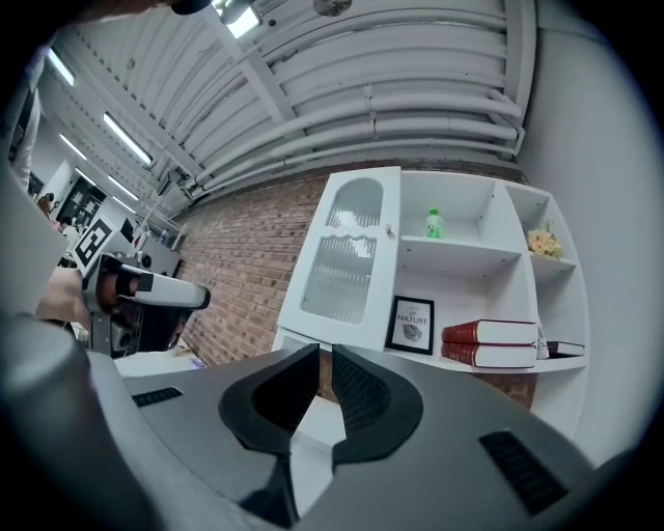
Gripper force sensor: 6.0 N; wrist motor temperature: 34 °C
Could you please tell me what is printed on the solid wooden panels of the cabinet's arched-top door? The panels in that door aren't solid wood; they are ribbed and see-through, like glass, with no printing visible on them.
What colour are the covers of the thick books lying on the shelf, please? The covers of the thick books are red.
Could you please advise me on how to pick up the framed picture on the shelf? Grip it gently by the edges of its frame and keep it upright, so the front isn't scratched or pressed.
Which sits further from the lens, the spot at (202,144) or the green bottle located at (434,222)? the spot at (202,144)
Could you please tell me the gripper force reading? 6.0 N
